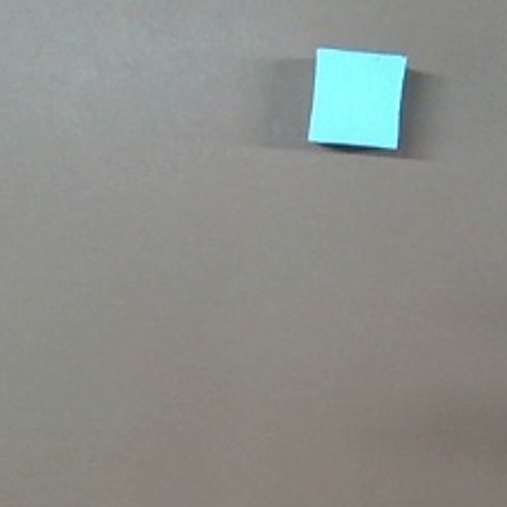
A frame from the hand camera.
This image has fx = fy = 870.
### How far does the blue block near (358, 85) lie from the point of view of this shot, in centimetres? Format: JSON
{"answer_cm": 55.7}

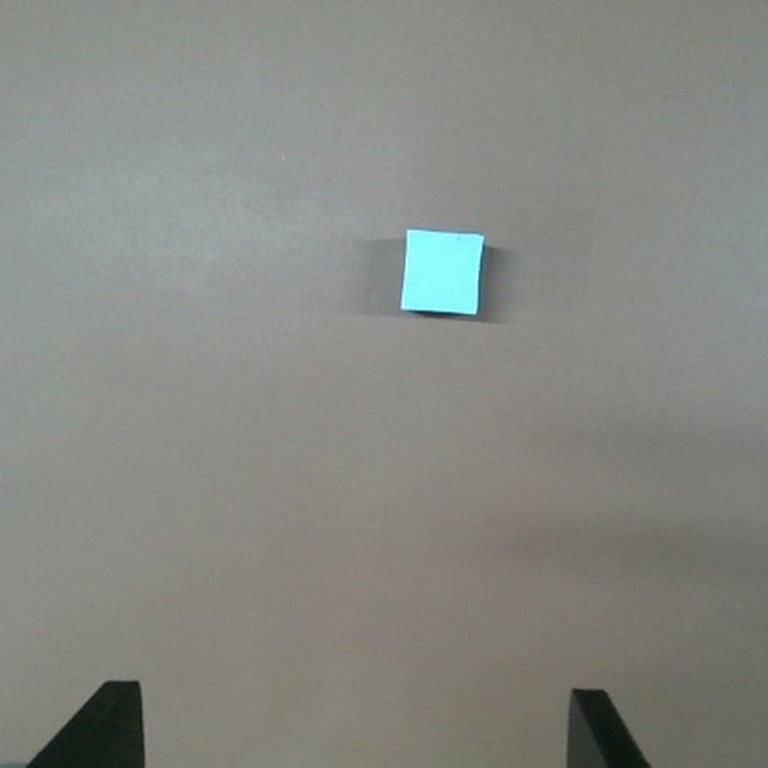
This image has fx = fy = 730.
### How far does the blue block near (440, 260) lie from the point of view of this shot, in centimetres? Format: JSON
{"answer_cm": 54.5}

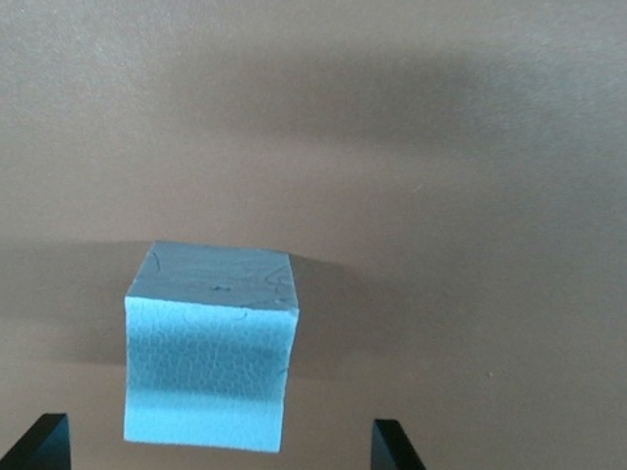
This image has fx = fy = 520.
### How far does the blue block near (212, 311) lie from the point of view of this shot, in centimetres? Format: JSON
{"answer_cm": 16.4}

